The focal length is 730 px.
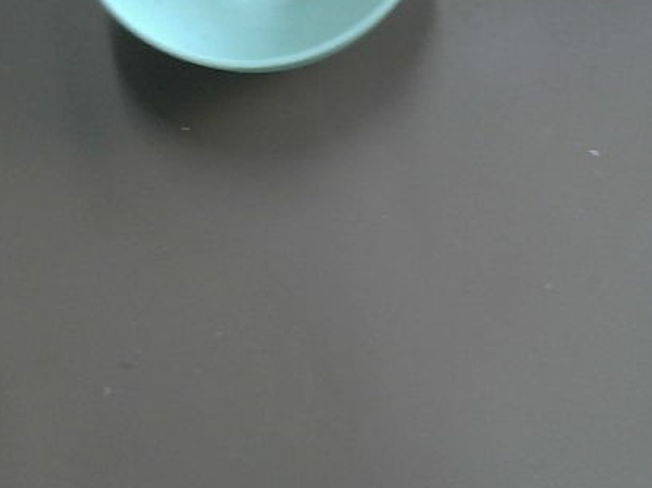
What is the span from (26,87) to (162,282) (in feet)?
0.335

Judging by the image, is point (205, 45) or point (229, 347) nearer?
point (205, 45)

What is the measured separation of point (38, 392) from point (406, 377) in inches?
6.21

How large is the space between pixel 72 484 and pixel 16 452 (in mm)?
28

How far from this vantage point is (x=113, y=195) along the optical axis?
0.315 metres

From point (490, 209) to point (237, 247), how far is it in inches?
4.21

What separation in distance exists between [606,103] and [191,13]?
17.0 cm

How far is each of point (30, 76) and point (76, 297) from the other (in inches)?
3.79

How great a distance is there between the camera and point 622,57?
0.975ft

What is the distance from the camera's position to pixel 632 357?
0.294 metres

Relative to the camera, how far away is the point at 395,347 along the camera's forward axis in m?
0.303

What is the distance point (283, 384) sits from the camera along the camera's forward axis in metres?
0.307

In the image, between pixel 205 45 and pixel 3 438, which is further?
pixel 3 438

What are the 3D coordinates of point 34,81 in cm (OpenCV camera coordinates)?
(-12.4, -6.9, 31.9)

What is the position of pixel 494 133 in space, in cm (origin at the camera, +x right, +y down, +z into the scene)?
(6.9, -4.5, 30.1)

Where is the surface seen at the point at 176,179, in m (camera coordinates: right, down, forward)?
(-0.063, -0.027, 0.313)

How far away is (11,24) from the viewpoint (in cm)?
32.1

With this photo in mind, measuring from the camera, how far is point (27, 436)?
316 millimetres

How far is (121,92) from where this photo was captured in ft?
1.034

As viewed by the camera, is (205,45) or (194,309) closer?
(205,45)

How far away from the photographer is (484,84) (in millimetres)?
302
